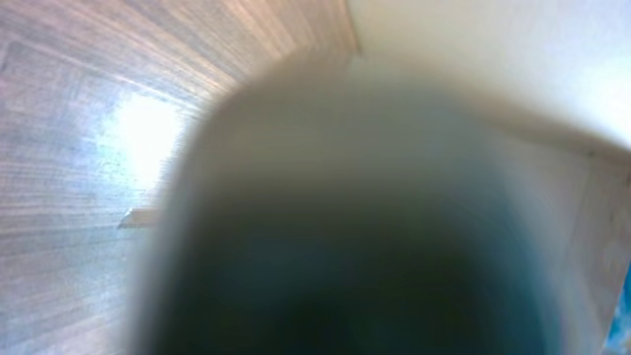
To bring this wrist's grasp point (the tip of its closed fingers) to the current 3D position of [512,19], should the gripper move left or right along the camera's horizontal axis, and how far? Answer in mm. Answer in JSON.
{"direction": "right", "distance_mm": 285}

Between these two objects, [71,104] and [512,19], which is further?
[512,19]

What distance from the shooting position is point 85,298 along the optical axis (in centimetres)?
24.0

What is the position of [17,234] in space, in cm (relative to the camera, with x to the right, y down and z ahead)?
(-17.4, 3.2, 18.5)

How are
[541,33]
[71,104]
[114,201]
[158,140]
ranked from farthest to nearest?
[541,33] > [158,140] > [114,201] > [71,104]

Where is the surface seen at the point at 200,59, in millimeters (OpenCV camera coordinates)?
(-100, -103, 276)

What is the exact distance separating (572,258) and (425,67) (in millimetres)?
674

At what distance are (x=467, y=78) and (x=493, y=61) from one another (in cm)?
10.0

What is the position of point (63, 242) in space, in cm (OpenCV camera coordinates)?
(-16.9, 4.3, 21.2)

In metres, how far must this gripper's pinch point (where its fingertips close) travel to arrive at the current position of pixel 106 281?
0.235

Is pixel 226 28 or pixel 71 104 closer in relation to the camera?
pixel 71 104

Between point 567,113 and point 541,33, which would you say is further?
point 567,113

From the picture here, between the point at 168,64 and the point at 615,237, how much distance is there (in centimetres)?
111.4

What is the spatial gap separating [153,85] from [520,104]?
77.0 centimetres

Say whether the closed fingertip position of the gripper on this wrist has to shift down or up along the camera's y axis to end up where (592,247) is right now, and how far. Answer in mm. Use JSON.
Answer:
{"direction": "down", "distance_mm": 152}

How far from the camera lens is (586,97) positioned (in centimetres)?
60.0

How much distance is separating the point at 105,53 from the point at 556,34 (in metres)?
0.562

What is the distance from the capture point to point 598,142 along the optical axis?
806 mm

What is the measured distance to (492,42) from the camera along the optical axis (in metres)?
0.534

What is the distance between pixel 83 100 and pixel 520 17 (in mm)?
536

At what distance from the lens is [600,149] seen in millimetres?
849

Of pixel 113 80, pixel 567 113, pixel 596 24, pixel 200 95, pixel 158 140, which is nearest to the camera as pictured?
pixel 113 80

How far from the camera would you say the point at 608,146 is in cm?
81.4

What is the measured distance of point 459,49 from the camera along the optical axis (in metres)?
0.588

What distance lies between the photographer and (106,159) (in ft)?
0.731

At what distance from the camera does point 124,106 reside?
22.3 centimetres

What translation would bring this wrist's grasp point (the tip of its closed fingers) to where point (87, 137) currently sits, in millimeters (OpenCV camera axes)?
(-147, -60, 110)
